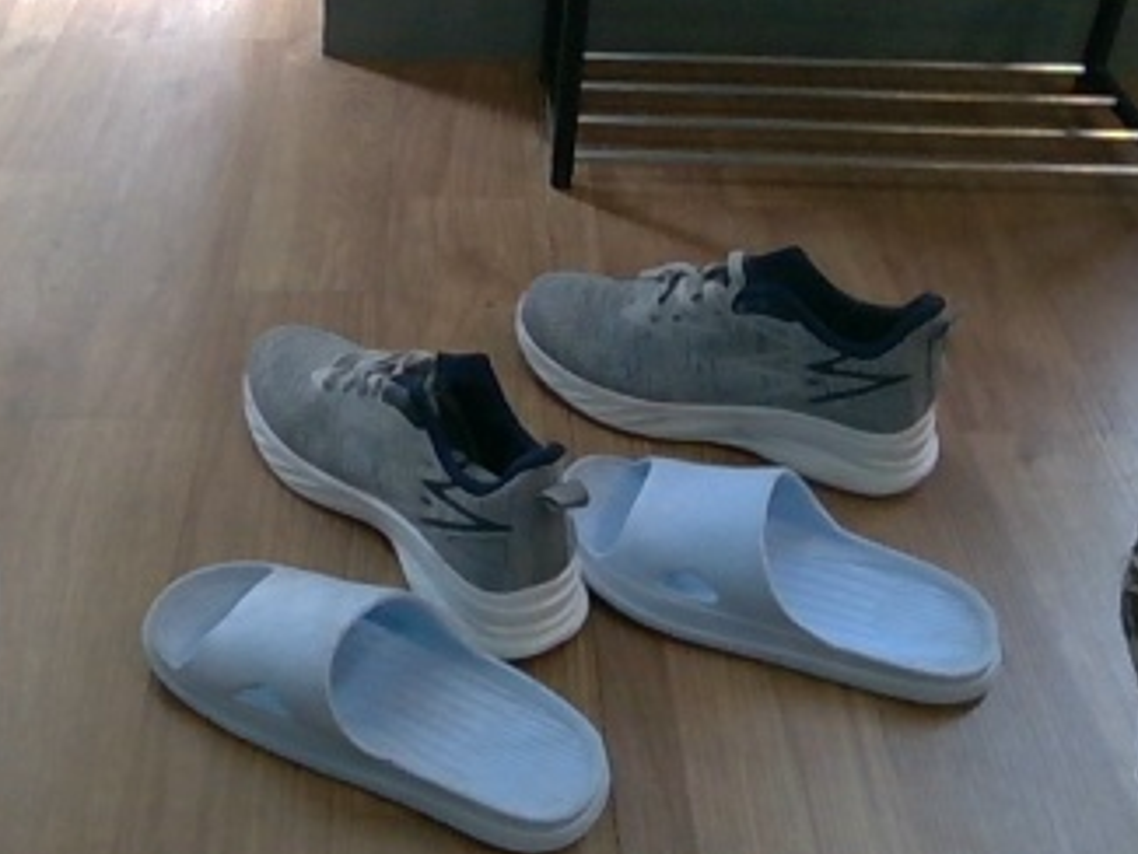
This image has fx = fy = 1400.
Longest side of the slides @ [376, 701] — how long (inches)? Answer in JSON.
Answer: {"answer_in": 9.3}
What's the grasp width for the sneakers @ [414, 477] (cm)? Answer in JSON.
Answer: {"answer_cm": 10.0}
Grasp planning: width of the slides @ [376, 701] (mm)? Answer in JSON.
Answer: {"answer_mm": 90}
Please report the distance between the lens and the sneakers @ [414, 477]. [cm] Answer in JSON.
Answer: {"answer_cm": 73.2}
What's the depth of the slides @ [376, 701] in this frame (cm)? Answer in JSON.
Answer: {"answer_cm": 64.7}
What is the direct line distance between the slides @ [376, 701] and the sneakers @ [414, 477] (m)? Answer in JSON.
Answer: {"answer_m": 0.126}
